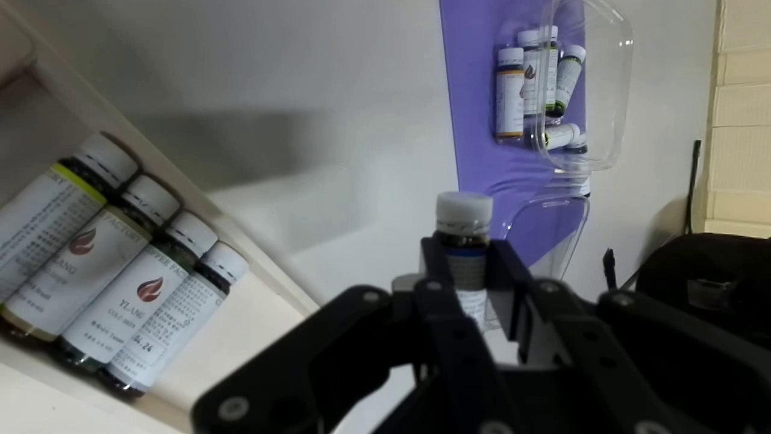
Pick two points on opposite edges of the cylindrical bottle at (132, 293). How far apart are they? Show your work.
Actual size ≈ 2.2 cm
Edge pixels: (116, 277), (154, 313)
Size in the image = √((154 − 116)² + (313 − 277)²) = 52 px
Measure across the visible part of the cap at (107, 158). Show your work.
Actual size ≈ 1.4 cm
Edge pixels: (97, 172), (118, 145)
Size in the image = √((118 − 97)² + (172 − 145)²) = 34 px
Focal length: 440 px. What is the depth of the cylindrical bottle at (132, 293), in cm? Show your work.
Depth = focal length × actual size ÷ size in the image = 440 × 2.2 ÷ 52 = 18.6 cm
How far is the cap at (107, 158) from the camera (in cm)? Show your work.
Depth = focal length × actual size ÷ size in the image = 440 × 1.4 ÷ 34 = 18.1 cm
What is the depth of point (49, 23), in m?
0.18
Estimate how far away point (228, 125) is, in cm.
24.0
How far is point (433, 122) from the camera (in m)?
0.36
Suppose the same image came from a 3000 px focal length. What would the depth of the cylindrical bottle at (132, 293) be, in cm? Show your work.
Depth = focal length × actual size ÷ size in the image = 3000 × 2.2 ÷ 52 = 126.9 cm
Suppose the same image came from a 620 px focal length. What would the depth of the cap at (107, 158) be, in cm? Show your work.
Depth = focal length × actual size ÷ size in the image = 620 × 1.4 ÷ 34 = 25.5 cm
